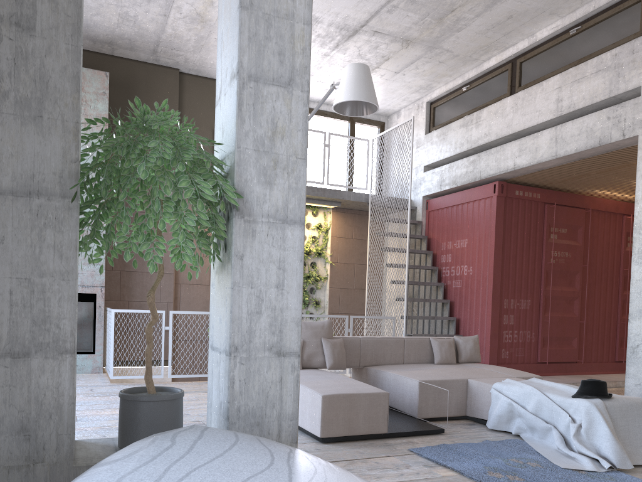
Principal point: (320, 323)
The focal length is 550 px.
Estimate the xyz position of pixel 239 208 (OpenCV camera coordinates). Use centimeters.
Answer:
(-43, -61, 289)

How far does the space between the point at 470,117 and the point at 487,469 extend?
691cm

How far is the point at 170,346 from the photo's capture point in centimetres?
766

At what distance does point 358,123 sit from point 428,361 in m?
6.25

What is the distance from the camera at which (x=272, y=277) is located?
298cm

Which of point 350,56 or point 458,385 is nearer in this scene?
point 458,385

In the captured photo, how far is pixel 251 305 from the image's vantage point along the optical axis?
294cm

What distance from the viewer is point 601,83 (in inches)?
268

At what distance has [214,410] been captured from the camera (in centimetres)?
319

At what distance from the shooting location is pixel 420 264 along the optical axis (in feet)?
33.8

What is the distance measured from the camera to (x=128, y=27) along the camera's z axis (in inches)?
318

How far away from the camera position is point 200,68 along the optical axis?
30.8 feet

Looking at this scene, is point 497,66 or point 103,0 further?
point 497,66

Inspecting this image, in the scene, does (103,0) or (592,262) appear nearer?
(103,0)

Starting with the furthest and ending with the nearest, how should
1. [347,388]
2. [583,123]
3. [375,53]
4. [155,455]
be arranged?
[375,53], [583,123], [347,388], [155,455]

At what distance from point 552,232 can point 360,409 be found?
6099mm

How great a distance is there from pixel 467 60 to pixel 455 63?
20 centimetres

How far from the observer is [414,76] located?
9446 millimetres

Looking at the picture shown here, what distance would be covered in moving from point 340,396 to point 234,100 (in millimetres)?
2562

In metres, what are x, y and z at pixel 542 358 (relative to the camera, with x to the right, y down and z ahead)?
(3.68, 0.57, 9.15)

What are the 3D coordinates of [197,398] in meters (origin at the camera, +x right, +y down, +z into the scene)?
(-1.48, 0.89, 6.57)

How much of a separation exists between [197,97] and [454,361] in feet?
21.4

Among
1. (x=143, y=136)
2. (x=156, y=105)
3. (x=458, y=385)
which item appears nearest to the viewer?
(x=156, y=105)
